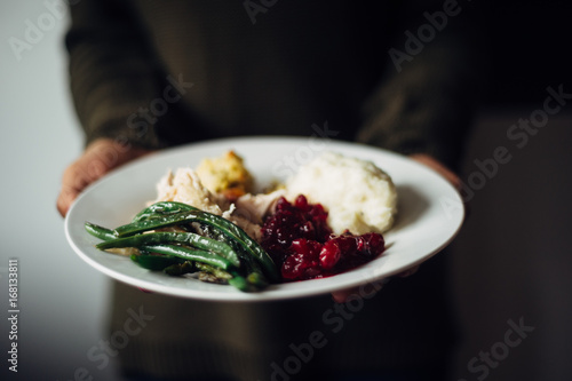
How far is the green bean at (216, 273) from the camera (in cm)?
57.6
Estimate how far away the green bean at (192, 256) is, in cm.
58.5
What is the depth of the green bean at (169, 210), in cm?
61.3
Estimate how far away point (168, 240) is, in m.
0.594
